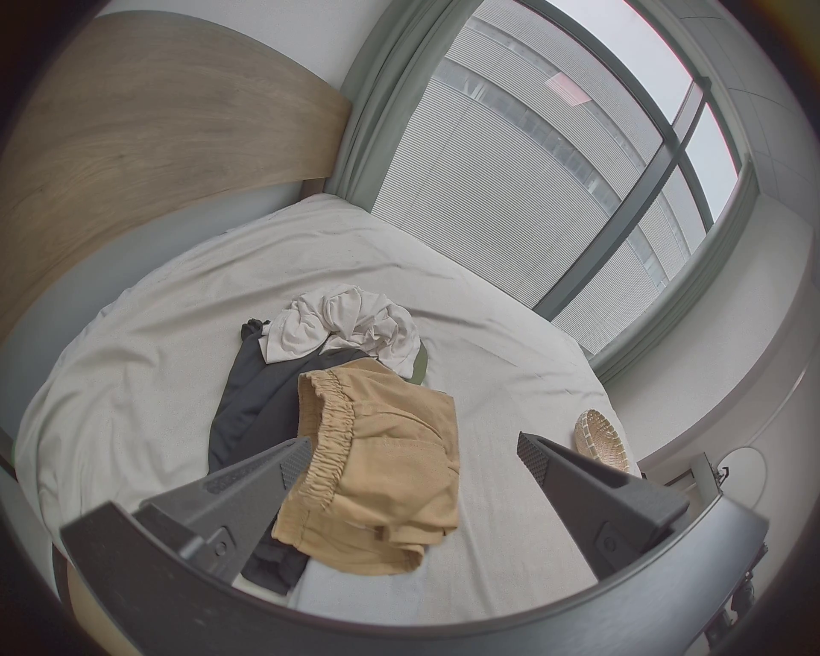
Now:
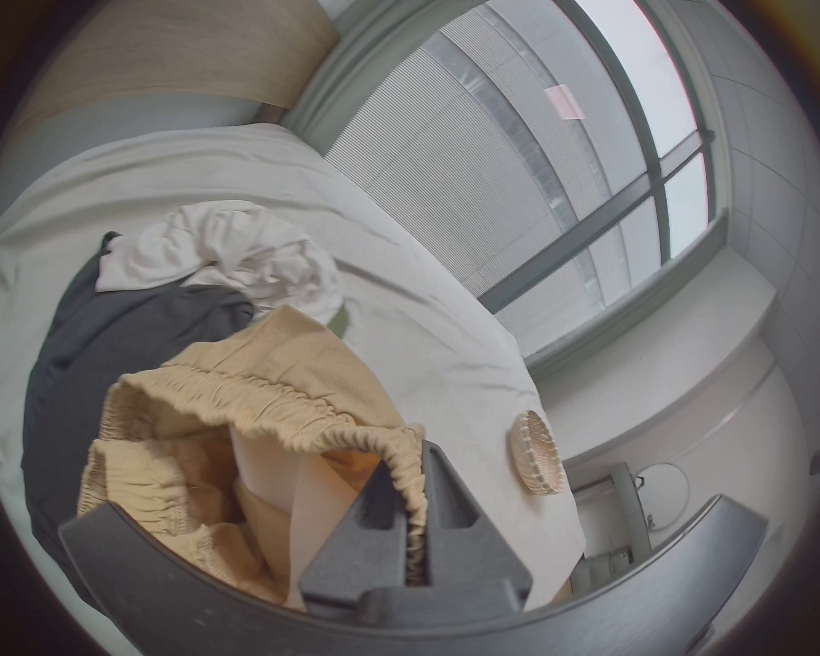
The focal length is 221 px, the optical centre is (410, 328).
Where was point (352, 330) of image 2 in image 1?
[431, 362]
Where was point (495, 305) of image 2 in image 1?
[552, 311]
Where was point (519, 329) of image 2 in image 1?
[580, 329]
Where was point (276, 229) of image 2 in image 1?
[370, 302]
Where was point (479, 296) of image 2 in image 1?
[536, 304]
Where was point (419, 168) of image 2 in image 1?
[454, 201]
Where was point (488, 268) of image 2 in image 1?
[538, 277]
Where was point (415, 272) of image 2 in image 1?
[471, 300]
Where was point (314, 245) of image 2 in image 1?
[395, 305]
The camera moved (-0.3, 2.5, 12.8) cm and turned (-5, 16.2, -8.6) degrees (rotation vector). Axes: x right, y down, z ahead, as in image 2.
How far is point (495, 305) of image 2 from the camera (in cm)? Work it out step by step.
In image 1: (552, 311)
Lens distortion: too large to triangulate
Depth ≈ 144.5 cm
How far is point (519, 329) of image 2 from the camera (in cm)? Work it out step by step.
In image 1: (580, 329)
Lens distortion: too large to triangulate
Depth ≈ 164.5 cm
